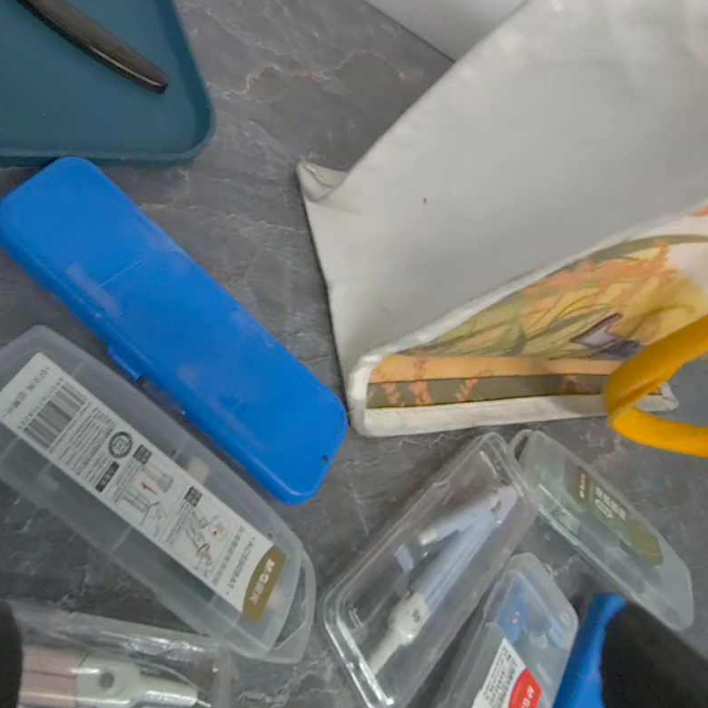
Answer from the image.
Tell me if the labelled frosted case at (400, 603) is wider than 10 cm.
no
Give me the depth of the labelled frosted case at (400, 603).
Around 24.9 cm.
